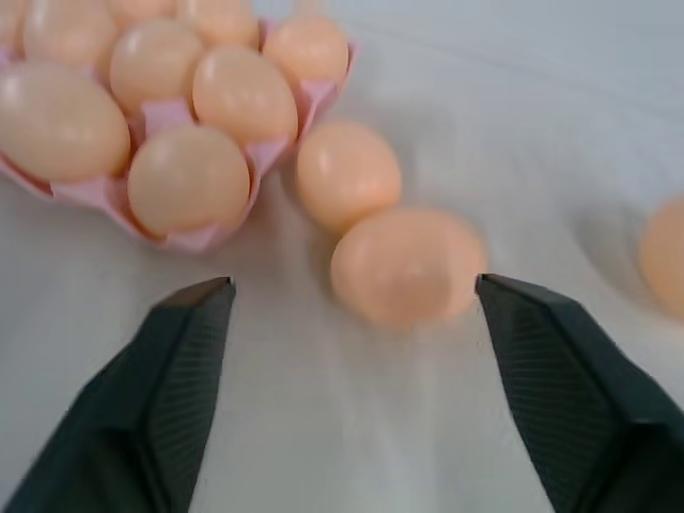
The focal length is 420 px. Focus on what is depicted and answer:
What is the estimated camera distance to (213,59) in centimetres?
15.4

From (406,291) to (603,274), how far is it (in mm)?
89

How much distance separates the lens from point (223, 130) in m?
0.152

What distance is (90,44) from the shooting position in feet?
0.545

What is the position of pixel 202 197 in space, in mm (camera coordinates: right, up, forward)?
(-42, 19, 133)

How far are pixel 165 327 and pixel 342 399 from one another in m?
0.078

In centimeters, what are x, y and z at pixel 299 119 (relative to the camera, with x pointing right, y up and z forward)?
(-1.5, 5.5, 16.9)

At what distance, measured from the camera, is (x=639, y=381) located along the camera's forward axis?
6.0 cm

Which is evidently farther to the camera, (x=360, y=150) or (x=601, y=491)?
(x=360, y=150)

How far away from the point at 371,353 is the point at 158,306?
82 mm

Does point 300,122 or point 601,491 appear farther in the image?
point 300,122

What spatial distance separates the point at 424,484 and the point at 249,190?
0.107 metres

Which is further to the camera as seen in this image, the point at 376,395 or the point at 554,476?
the point at 376,395

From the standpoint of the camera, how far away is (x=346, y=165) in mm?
144

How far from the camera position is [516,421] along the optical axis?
0.273ft

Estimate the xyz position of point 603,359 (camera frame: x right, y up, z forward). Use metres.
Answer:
(0.040, -0.016, 0.063)

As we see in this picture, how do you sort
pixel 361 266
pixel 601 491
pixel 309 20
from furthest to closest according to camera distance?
pixel 309 20
pixel 361 266
pixel 601 491

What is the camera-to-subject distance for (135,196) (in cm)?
13.5

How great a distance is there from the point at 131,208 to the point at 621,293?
0.580 ft

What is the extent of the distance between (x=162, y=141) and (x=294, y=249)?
59mm

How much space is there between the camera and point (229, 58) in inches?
6.07

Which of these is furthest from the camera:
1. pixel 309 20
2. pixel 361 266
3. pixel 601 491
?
pixel 309 20

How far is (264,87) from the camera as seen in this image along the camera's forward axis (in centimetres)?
15.4
